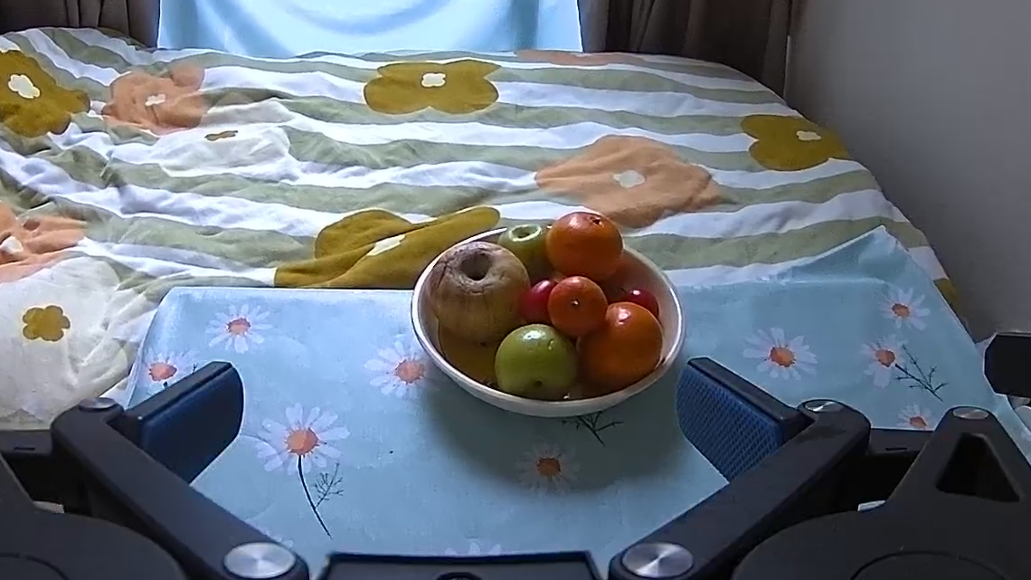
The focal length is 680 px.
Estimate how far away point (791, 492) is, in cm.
7.2
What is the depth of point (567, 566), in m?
0.063
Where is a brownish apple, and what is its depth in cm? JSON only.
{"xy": [477, 281], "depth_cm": 46.7}
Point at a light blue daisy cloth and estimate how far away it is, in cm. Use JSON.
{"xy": [326, 402], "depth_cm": 45.1}
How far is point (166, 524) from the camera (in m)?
0.066
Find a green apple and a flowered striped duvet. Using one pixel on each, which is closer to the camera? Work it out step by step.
Green apple: at (535, 356), depth ≈ 42.1 cm
Flowered striped duvet: at (253, 166), depth ≈ 109.7 cm
Depths: 42.1 < 109.7
Closer to the camera: green apple
